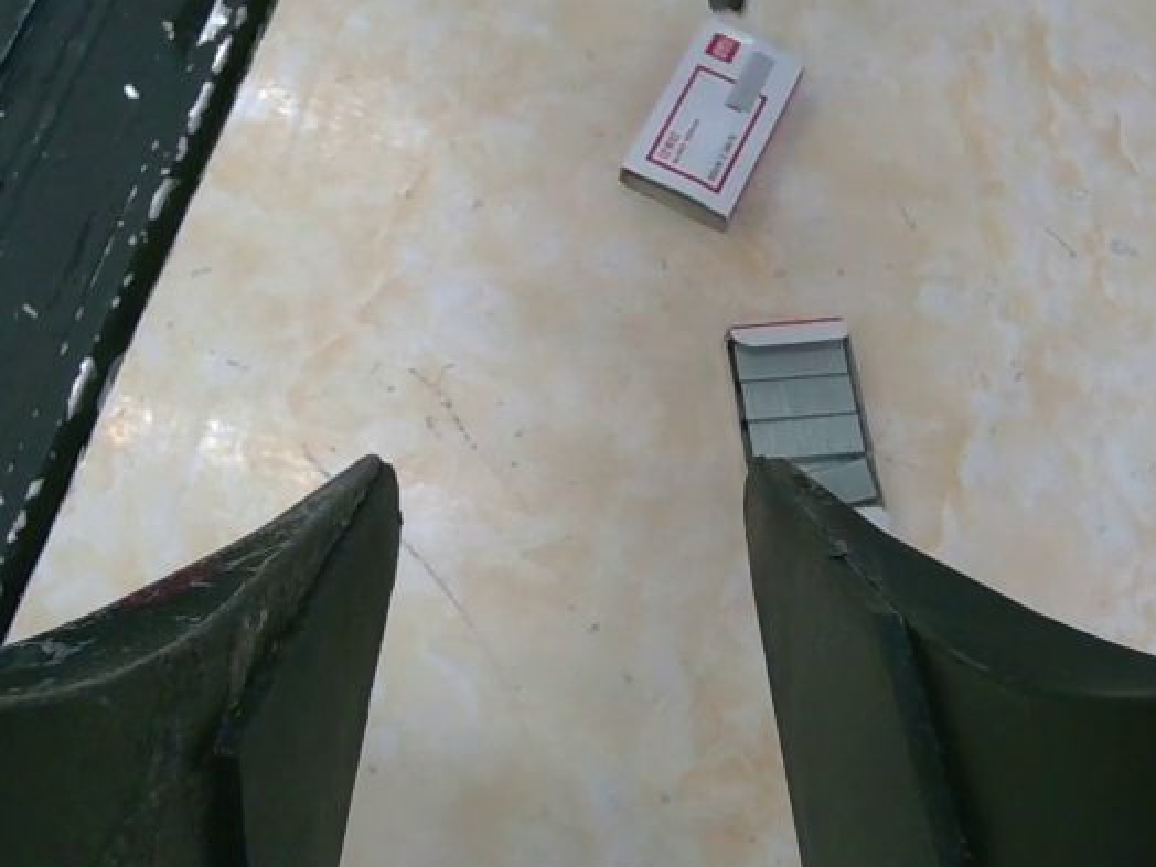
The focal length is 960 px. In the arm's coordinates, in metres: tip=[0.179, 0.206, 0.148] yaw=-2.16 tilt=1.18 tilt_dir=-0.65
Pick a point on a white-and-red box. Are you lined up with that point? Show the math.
White-and-red box: at (720, 106)
Where the gripper would land, going straight down: (508, 566)
Error right in the image ≈ 0.065 m
Error up in the image ≈ 0.154 m
Image right, in the arm's axes = (cos(yaw), sin(yaw)) = (cos(-2.16), sin(-2.16)) = (-0.556, -0.831)
Image up, in the arm's axes = (-sin(yaw), cos(yaw)) = (0.831, -0.556)
Move = error right · image right + error up · image up = 0.065 · (-0.556, -0.831) + 0.154 · (0.831, -0.556) = (0.092, -0.140) m
New position = tip + move = (0.179, 0.206) + (0.092, -0.140) = (0.271, 0.066) m
Length of the move = √(0.092² + (-0.140)²) = 0.168 m
Lined up (within 0.02 m)? 0.168 ≥ 0.02, so no
